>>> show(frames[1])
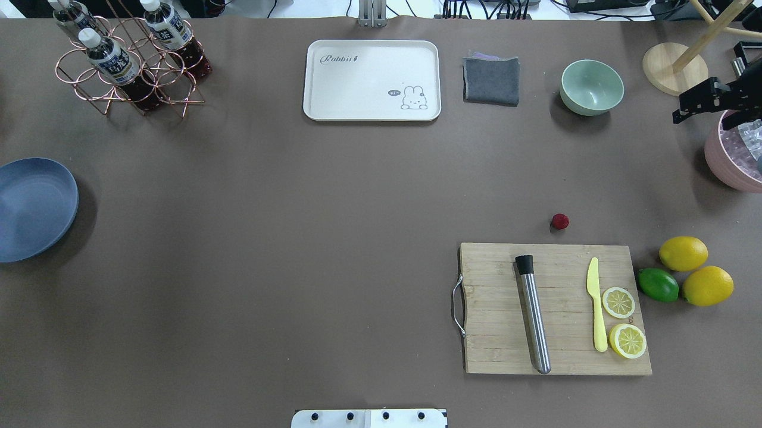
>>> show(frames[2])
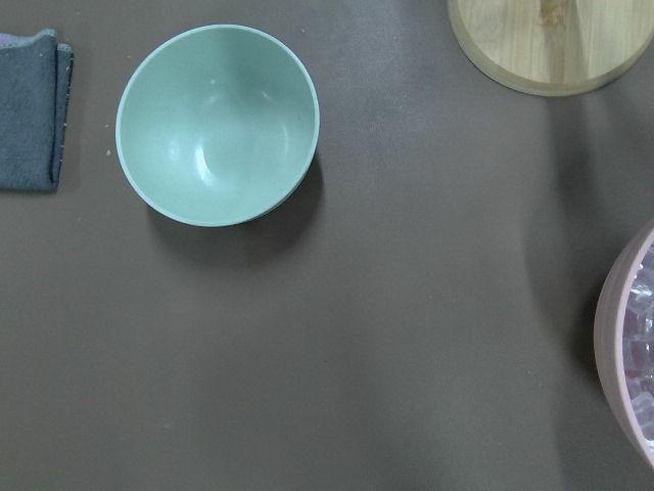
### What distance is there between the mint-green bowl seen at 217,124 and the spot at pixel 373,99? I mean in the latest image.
118 mm

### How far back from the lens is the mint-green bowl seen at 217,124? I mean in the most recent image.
354 mm

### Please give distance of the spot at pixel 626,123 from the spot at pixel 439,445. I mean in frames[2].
261 mm

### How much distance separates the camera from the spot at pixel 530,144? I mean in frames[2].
338 mm

